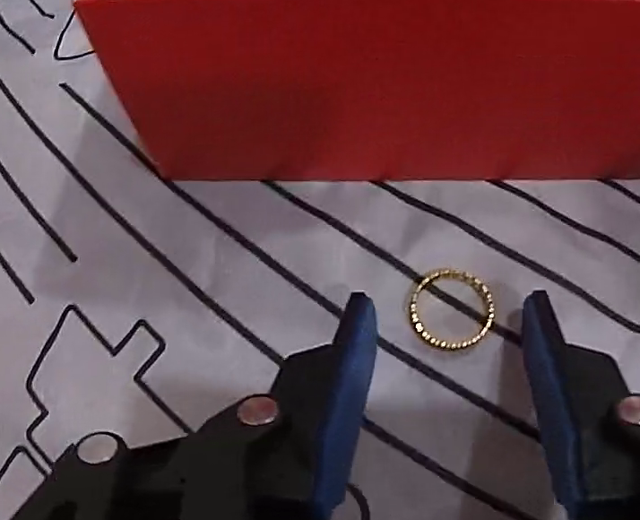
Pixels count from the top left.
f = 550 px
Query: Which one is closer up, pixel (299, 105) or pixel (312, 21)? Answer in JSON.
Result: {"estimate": "pixel (312, 21)"}
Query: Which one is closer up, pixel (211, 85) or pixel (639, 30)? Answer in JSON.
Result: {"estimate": "pixel (639, 30)"}
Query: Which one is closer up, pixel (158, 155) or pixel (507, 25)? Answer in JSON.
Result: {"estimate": "pixel (507, 25)"}
